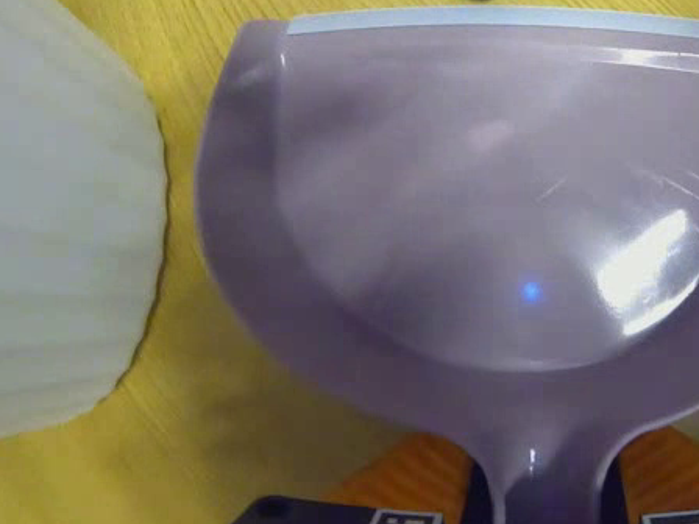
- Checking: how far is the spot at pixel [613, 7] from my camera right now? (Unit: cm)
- Estimated at 16.7 cm.
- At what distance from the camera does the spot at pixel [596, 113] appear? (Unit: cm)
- Depth: 15.1 cm.
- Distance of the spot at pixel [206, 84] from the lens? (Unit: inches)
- Looks like 8.5 in.
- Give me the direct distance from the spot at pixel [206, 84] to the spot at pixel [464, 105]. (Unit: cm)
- My estimate is 12.5 cm.
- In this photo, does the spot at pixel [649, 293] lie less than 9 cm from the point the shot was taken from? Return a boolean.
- False
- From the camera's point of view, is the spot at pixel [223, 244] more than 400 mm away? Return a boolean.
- False
